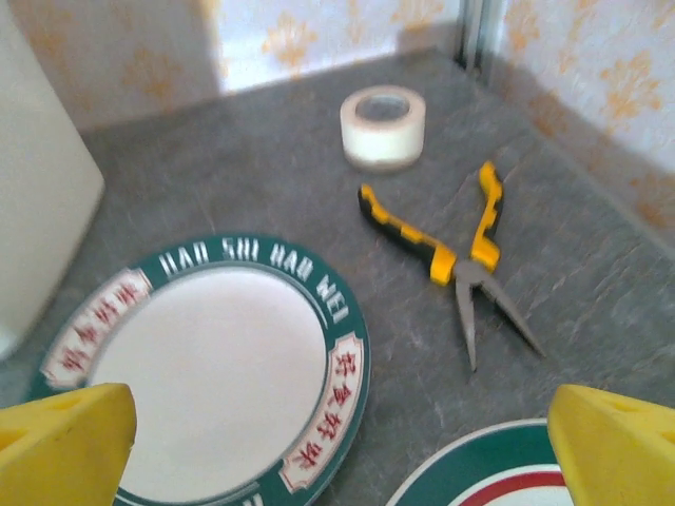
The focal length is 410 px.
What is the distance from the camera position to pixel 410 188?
31.2 cm

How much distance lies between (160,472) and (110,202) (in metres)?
0.228

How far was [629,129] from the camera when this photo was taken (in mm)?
328

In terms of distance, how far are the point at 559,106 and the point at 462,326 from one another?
283mm

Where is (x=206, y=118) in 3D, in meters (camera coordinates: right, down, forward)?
(-0.135, -0.131, 0.409)

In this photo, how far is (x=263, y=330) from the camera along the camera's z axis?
0.238m

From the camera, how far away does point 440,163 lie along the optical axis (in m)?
0.327

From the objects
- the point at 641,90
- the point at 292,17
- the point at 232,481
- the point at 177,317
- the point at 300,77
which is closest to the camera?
the point at 232,481

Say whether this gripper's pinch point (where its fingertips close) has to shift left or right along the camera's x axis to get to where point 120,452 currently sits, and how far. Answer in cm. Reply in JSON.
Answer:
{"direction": "left", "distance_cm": 4.8}

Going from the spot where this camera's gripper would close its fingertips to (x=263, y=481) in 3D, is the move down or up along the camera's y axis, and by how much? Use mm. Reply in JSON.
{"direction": "down", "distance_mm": 68}

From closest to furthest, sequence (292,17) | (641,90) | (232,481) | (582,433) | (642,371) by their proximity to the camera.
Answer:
(582,433)
(232,481)
(642,371)
(641,90)
(292,17)

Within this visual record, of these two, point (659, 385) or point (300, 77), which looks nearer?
point (659, 385)

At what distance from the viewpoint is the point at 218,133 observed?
1.275 ft

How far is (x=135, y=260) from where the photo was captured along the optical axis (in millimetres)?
289

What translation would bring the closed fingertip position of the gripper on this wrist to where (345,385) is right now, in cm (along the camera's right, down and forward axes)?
(0.1, 3.2, 11.0)

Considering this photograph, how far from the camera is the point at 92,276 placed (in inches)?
11.14

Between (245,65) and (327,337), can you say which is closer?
(327,337)

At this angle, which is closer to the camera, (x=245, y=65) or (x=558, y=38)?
(x=558, y=38)

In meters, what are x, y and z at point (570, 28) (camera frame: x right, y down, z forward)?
(0.199, -0.193, 0.357)

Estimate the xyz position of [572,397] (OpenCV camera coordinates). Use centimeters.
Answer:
(4.8, 3.1, 8.5)

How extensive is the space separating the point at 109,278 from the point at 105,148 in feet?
0.578

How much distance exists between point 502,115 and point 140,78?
0.348m

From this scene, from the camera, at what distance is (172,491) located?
7.37 inches

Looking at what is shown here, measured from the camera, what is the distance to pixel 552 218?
0.279 metres

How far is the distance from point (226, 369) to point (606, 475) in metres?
0.189

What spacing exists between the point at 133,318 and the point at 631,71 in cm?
40.0

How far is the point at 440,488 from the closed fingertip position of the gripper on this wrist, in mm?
109
